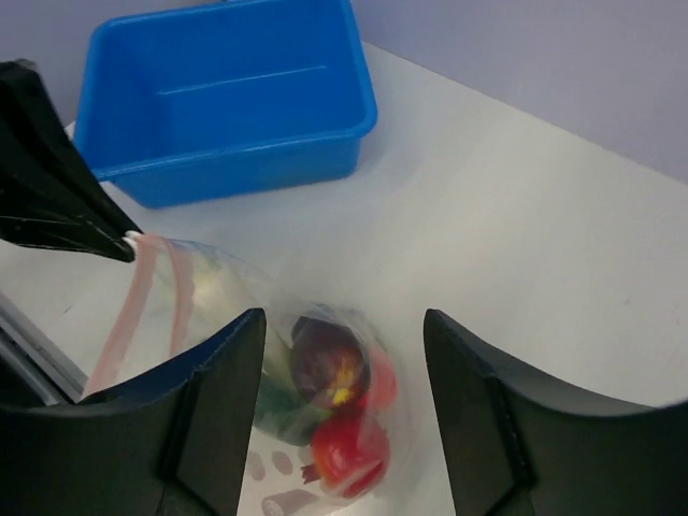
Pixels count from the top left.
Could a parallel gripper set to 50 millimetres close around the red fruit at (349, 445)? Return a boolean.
False
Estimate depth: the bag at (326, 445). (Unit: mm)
I'd estimate 369 millimetres.
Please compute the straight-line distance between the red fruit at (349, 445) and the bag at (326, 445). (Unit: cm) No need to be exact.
Best guess: 2 centimetres.
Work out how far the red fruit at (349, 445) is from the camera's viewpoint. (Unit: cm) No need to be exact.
Its depth is about 38 centimetres.
